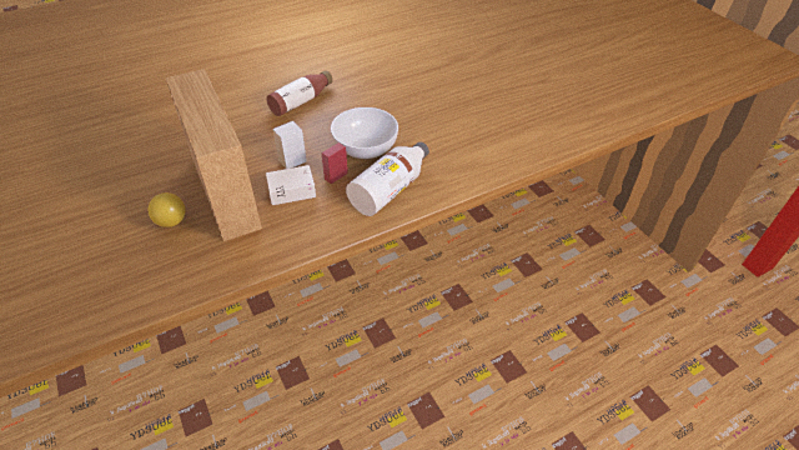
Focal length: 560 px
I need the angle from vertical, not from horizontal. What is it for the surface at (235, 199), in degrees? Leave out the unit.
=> 0
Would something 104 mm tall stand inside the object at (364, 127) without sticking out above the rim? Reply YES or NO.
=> NO
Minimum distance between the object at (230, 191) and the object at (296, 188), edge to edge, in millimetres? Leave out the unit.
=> 32
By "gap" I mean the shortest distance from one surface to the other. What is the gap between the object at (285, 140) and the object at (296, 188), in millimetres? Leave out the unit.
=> 32
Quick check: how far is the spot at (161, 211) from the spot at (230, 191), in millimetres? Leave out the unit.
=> 133
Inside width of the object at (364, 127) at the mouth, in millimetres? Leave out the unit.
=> 121
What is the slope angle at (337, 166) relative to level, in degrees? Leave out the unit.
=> 90
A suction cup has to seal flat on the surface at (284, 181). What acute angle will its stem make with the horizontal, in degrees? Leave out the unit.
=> 90
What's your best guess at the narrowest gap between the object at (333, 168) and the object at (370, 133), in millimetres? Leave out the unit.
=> 12
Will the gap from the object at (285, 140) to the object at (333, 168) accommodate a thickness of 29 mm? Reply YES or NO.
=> YES
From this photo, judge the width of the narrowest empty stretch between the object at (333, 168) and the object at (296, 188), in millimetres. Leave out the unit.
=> 23
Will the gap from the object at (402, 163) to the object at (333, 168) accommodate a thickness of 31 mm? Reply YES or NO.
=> YES
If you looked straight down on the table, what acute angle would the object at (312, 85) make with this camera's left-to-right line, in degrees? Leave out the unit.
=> 47
